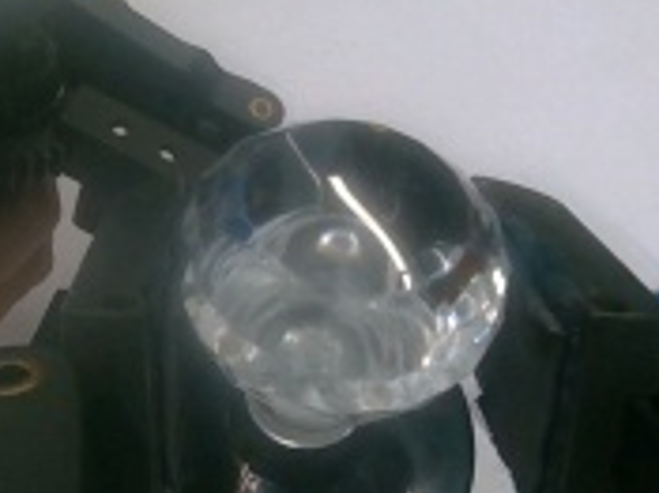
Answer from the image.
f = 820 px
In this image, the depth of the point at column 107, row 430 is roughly 7.6 centimeters.
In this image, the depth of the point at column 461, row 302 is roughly 8.3 centimeters.
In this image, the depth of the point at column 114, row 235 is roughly 8.8 centimeters.
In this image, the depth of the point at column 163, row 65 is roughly 16.0 centimeters.
